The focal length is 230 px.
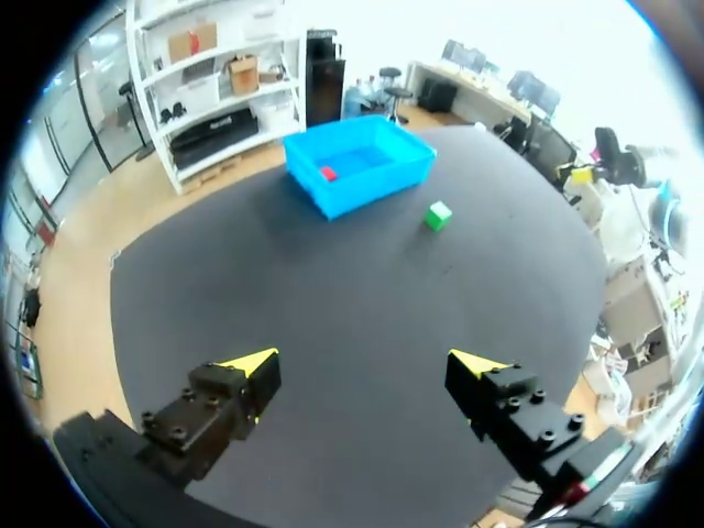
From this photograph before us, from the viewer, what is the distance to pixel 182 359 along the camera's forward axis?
212mm

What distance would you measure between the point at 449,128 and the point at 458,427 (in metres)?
0.777

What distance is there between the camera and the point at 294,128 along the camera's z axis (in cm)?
156.0

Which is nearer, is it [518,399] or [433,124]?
[518,399]

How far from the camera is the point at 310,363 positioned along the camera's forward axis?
24.2cm

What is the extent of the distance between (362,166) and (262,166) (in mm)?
1398

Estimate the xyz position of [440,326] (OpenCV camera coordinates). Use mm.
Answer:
(100, 73, 281)

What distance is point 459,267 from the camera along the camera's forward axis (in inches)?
13.02

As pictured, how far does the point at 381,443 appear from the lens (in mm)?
200

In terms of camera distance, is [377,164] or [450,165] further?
[450,165]

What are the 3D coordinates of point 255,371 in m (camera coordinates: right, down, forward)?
(-0.045, 0.043, 0.084)

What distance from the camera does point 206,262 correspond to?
288mm

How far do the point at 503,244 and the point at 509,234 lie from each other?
0.141 ft

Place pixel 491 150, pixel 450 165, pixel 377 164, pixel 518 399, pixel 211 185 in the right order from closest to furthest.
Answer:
pixel 518 399, pixel 377 164, pixel 450 165, pixel 491 150, pixel 211 185

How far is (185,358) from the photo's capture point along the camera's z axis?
21.5 cm

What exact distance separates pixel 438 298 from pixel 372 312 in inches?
3.69

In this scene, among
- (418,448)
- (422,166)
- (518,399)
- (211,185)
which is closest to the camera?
(518,399)

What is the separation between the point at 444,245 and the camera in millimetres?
348

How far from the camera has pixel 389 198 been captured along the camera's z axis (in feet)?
1.271

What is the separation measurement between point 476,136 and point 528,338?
663 mm

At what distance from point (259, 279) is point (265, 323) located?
0.205 feet

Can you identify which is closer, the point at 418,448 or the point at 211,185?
the point at 418,448

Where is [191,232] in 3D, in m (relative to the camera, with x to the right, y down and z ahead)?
(-0.288, -0.062, 0.310)
